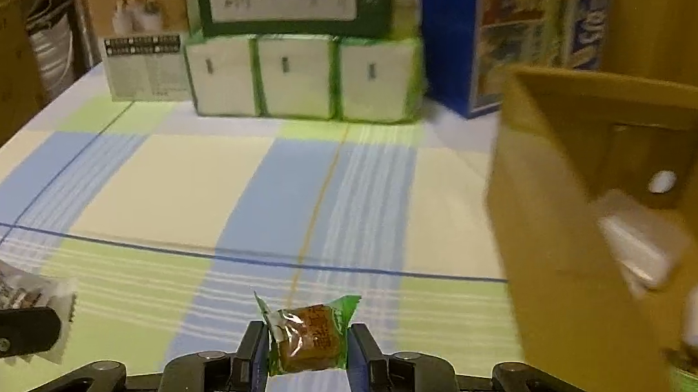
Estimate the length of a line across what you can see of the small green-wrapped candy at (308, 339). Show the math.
True size ≈ 2.1 cm
Opposite edges: (308, 306), (308, 371)
Apparent size = 371 - 306 = 65 px
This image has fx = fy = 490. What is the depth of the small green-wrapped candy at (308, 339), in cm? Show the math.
Depth = focal length · true size / apparent size = 490 · 2.1 / 65 = 15.8 cm
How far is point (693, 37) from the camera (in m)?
0.559
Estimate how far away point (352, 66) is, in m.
0.480
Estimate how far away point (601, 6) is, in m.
0.519
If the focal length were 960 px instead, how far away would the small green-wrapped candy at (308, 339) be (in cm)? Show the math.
Depth = focal length · true size / apparent size = 960 · 2.1 / 65 = 31.0 cm
